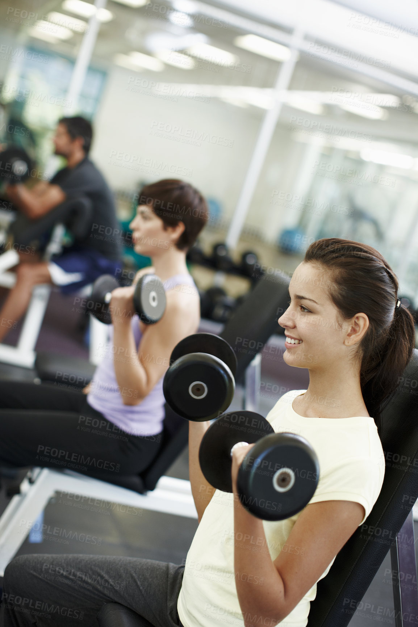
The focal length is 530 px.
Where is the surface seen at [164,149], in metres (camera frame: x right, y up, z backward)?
(-0.45, 1.67, -5.40)

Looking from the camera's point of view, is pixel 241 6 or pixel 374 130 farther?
pixel 374 130

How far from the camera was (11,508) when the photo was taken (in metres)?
1.60

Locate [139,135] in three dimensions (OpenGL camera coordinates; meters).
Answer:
(-0.69, 1.78, -5.32)

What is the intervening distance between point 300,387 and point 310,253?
3.59m

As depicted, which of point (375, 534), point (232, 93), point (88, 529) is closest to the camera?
point (375, 534)

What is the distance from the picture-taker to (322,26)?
4.40m

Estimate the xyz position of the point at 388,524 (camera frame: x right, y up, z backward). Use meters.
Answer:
(0.32, -0.38, -0.95)

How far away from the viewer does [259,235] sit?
5895 mm

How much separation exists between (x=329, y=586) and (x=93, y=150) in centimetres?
510

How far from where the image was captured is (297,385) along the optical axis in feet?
14.7

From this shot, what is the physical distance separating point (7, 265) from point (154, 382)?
1.95m

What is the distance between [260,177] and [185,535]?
4163 mm

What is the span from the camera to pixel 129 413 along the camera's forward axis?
1629mm

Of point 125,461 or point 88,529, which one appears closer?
point 125,461

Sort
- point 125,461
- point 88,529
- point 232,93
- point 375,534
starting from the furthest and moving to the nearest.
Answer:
1. point 232,93
2. point 88,529
3. point 125,461
4. point 375,534

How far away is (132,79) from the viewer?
207 inches

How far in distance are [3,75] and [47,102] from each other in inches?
21.6

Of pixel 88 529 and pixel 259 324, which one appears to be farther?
pixel 88 529

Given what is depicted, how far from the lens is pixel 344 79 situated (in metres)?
5.32

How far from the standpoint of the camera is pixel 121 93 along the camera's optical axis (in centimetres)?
523

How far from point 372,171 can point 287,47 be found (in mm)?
1602

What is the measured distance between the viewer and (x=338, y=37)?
4.45m
